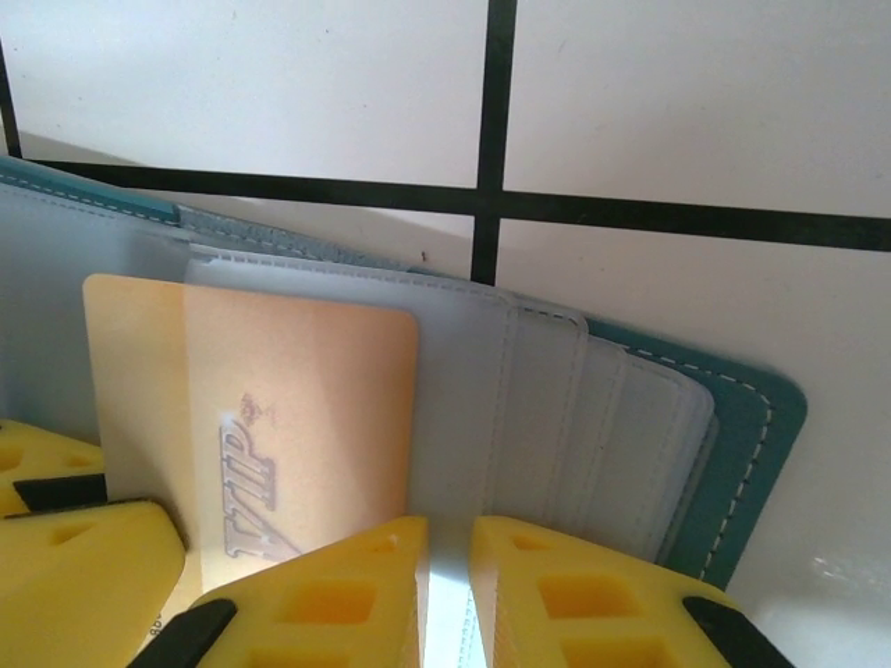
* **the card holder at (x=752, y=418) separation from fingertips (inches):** 2.0
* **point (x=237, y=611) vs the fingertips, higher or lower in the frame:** lower
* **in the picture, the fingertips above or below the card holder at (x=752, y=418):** below
